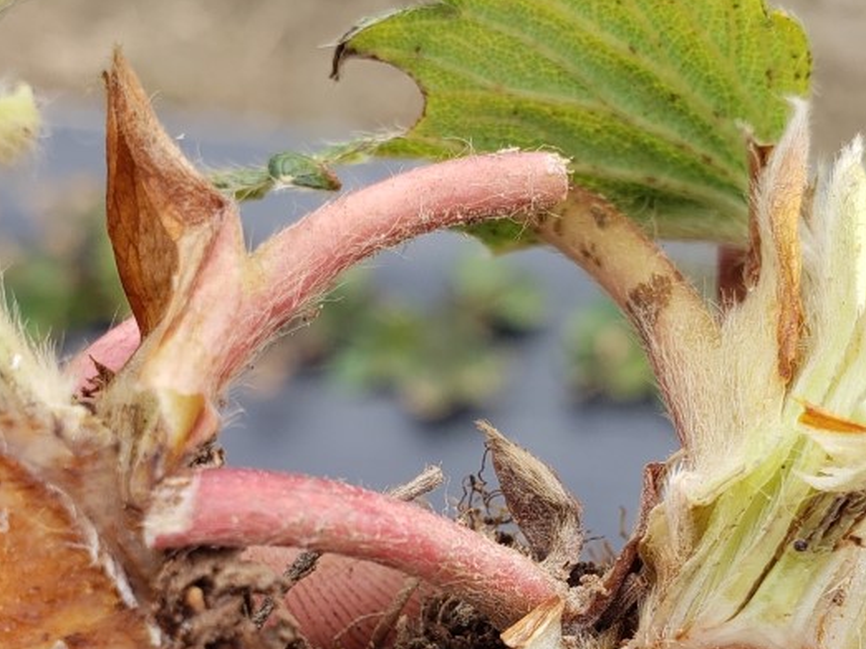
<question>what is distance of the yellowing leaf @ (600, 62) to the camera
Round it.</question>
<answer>Roughly 17 centimetres</answer>
